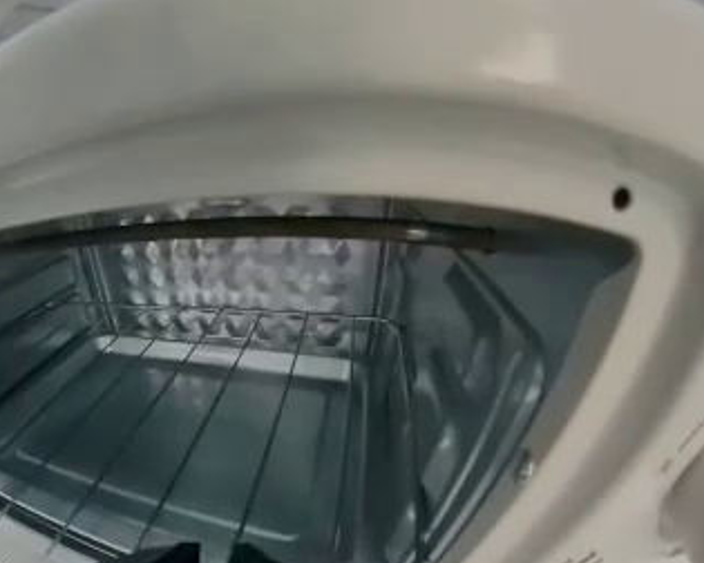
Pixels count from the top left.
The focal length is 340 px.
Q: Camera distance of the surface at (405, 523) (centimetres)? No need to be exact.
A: 12cm.
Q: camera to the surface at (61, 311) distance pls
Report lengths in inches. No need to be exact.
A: 10in.
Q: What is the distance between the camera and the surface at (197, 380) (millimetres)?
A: 269mm.
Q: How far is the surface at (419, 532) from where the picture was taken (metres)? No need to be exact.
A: 0.10m.
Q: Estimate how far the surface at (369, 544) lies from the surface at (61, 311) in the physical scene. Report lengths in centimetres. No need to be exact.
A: 34cm.
